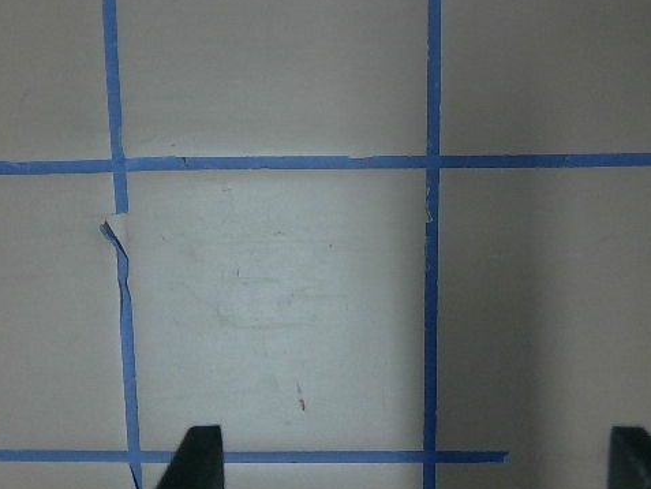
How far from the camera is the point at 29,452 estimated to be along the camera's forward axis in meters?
0.54

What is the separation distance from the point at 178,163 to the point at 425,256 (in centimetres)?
20.4

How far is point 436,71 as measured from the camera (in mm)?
467

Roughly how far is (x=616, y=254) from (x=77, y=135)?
42.7cm

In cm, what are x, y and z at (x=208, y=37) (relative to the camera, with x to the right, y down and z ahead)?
(-8.8, -15.5, 47.4)

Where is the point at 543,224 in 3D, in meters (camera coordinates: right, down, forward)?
(0.169, -0.015, 0.482)

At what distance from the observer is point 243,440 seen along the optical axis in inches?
20.86

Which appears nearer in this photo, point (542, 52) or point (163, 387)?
point (542, 52)

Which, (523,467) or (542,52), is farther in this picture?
(523,467)

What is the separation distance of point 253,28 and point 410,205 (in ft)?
0.59

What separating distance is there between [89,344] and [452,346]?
291 mm

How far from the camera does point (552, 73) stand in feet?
1.51

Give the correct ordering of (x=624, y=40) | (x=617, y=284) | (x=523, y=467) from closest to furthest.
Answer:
(x=624, y=40), (x=617, y=284), (x=523, y=467)

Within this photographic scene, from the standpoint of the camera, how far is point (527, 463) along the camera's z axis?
0.52 metres

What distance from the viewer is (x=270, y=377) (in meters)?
0.52

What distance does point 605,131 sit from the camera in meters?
0.47

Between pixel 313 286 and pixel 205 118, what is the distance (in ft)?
0.51

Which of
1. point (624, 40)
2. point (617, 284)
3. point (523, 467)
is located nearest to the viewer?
point (624, 40)

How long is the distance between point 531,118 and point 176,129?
0.27m

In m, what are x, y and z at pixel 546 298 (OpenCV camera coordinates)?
(0.174, 0.043, 0.492)

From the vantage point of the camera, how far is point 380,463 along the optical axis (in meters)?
0.53

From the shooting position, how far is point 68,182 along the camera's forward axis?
502 mm

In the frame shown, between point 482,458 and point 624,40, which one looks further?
point 482,458
